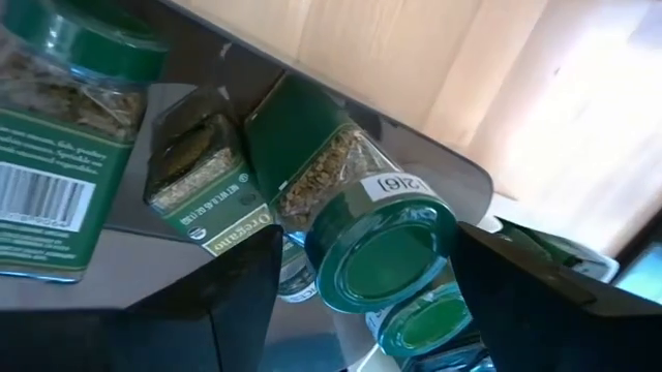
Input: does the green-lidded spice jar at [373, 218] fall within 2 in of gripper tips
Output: yep
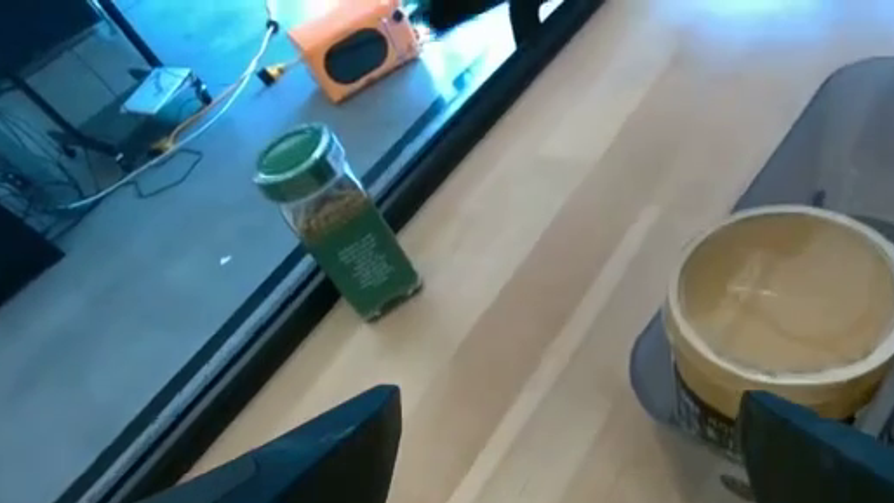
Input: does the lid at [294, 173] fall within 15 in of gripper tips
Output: yep
